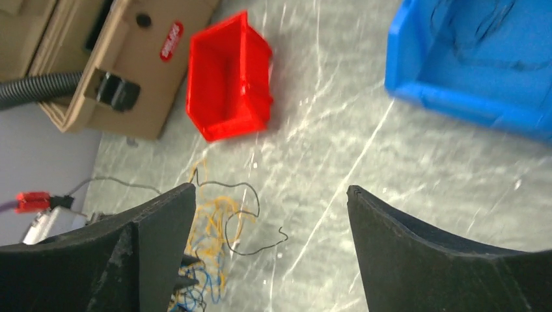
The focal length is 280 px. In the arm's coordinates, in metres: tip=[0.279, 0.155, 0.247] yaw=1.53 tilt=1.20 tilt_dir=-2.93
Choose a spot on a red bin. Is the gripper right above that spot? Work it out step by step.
Red bin: at (228, 100)
Where the gripper would land: (381, 212)
Error right in the picture ≈ -0.250 m
Error up in the picture ≈ 0.207 m
Picture right, in the arm's axes = (cos(yaw), sin(yaw)) = (cos(1.53), sin(1.53)) = (0.041, 0.999)
Picture up, in the arm's axes = (-sin(yaw), cos(yaw)) = (-0.999, 0.041)
Move = error right × picture right + error up × picture up = -0.250 × (0.041, 0.999) + 0.207 × (-0.999, 0.041) = (-0.217, -0.241) m
New position = tip + move = (0.279, 0.155) + (-0.217, -0.241) = (0.062, -0.086) m
Length of the move = √((-0.217)² + (-0.241)²) = 0.324 m
Lined up (within 0.02 m)? 0.324 ≥ 0.02, so no
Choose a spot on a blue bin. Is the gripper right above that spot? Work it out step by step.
Blue bin: at (468, 68)
Where the gripper would land: (381, 212)
Error right in the picture ≈ 0.113 m
Error up in the picture ≈ 0.160 m
Picture right, in the arm's axes = (cos(yaw), sin(yaw)) = (cos(1.53), sin(1.53)) = (0.041, 0.999)
Picture up, in the arm's axes = (-sin(yaw), cos(yaw)) = (-0.999, 0.041)
Move = error right × picture right + error up × picture up = 0.113 × (0.041, 0.999) + 0.160 × (-0.999, 0.041) = (-0.155, 0.119) m
New position = tip + move = (0.279, 0.155) + (-0.155, 0.119) = (0.124, 0.274) m
Length of the move = √((-0.155)² + 0.119²) = 0.195 m
Lined up (within 0.02 m)? 0.195 ≥ 0.02, so no
